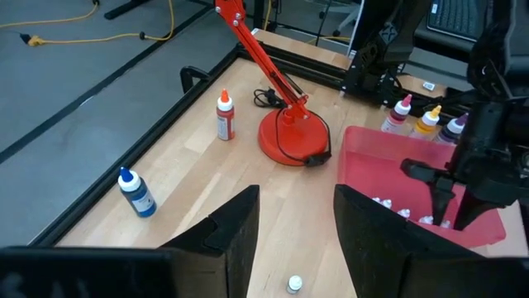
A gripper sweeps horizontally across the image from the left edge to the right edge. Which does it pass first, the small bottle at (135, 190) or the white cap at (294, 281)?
the small bottle
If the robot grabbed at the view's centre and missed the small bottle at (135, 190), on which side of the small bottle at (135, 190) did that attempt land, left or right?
right
